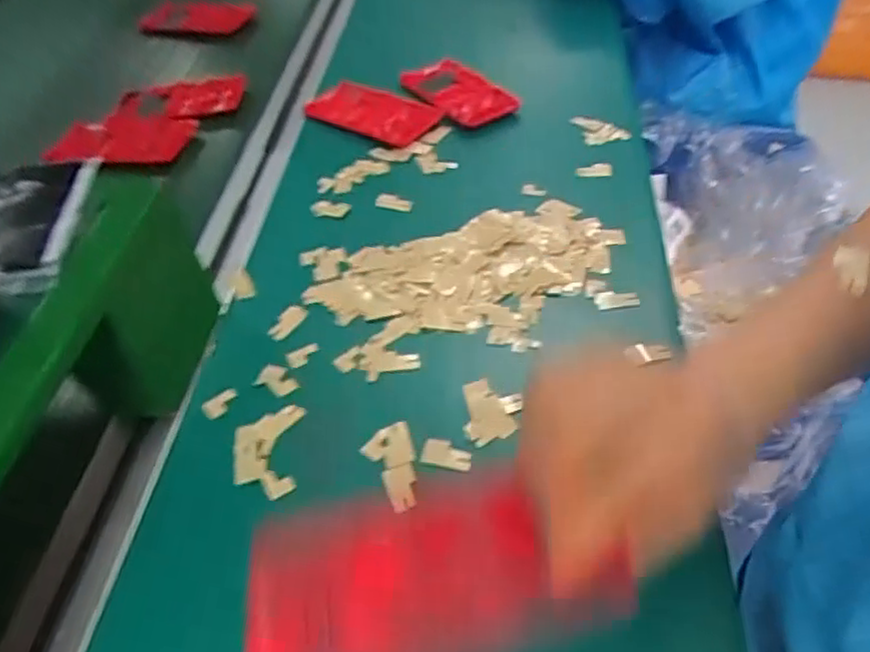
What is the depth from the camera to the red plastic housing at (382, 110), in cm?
64.0
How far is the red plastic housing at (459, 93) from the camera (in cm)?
65.3
